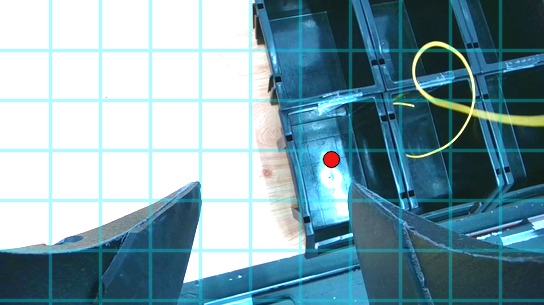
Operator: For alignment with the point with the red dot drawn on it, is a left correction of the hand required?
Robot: No.
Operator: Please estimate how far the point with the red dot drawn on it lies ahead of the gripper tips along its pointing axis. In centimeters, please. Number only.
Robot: 16
